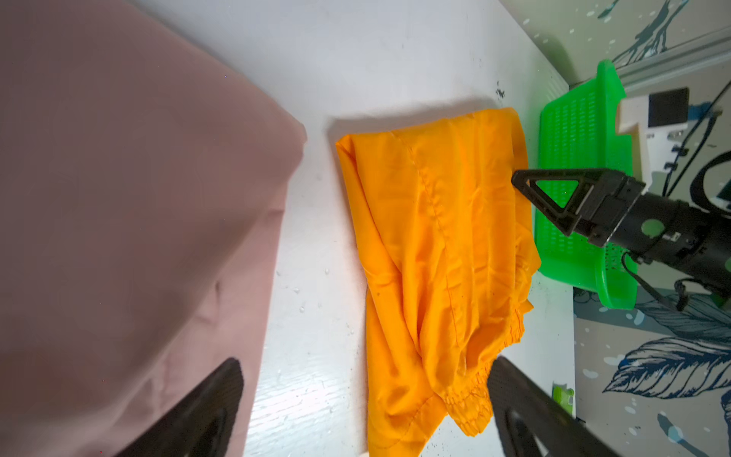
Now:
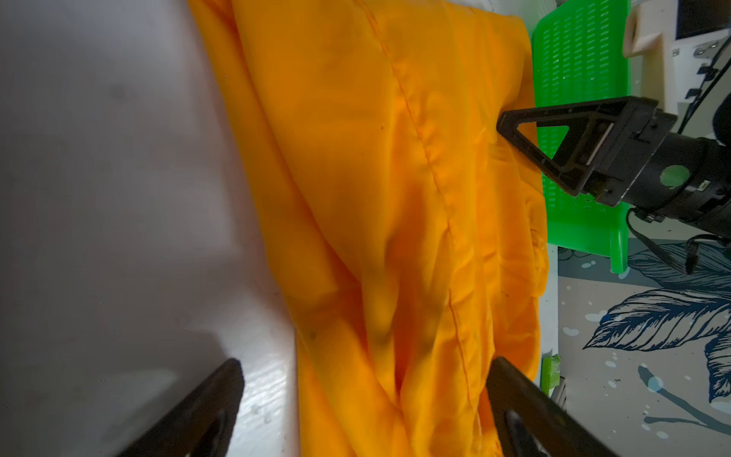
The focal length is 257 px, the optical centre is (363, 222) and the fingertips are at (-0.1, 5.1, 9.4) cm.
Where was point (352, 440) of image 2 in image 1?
[394, 356]
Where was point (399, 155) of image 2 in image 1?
[421, 212]
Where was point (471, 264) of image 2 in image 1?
[460, 268]
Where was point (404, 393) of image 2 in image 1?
[421, 335]
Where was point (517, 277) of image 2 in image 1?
[501, 283]
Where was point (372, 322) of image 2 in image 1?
[406, 293]
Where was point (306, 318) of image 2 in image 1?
[375, 287]
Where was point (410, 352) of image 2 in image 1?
[425, 312]
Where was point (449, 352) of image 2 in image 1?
[446, 314]
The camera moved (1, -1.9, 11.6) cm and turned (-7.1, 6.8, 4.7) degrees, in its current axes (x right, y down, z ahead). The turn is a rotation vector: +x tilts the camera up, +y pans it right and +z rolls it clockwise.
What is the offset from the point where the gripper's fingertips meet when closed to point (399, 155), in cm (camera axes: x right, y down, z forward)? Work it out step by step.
Same point in image 1: (421, 212)
Lens distortion: small, but non-square pixels can throw off triangulation
Depth by eye ≈ 9.6 cm
Right of the camera = (x − centre x) × depth / focal length = (399 − 363) × 9.6 / 257 = 1.3 cm
Down from the camera = (y − centre y) × depth / focal length = (155 − 222) × 9.6 / 257 = -2.5 cm
From the fingertips = (right, down, depth) − fingertips = (1.3, -2.5, 9.6) − (-0.1, 5.1, 9.4) = (1.4, -7.6, 0.2) cm
Would closing now pinch that exact spot? no
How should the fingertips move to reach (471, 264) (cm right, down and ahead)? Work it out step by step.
Same point in image 1: (460, 268)
Lens distortion: small
With the camera's turn undone = (460, 268) rotated by (7.1, -6.8, -4.7) degrees = (428, 228)
Parallax in x = 428 − 471 = -43 px
Pixels from centre = 428 − 363 = 65 px
Depth = (focal length × move right − pixels from centre × move ahead) / parallax = (257 × 1 − 65 × 11.6) / (-43) = (257 − 754) / (-43) = -497 / (-43) = 11.6 cm
Right of the camera ≈ 4.8 cm
Down from the camera ≈ 1.7 cm
From the fingertips = (right, down, depth) − fingertips = (4.8, 1.7, 11.6) − (-0.1, 5.1, 9.4) = (4.9, -3.4, 2.2) cm
Would closing now pinch that exact spot? no
